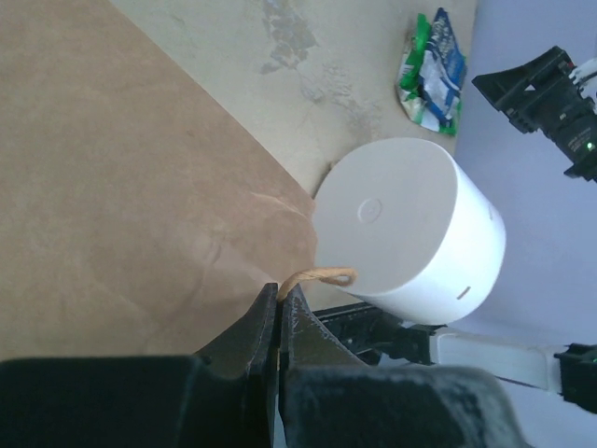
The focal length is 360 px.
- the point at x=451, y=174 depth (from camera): 0.425 metres.
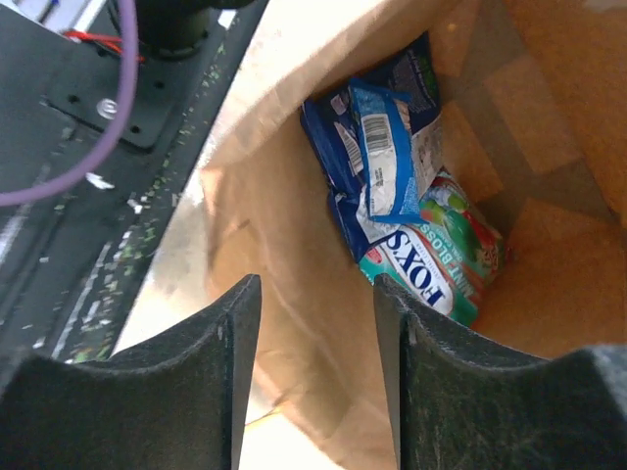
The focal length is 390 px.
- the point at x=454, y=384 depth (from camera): 0.062 metres.
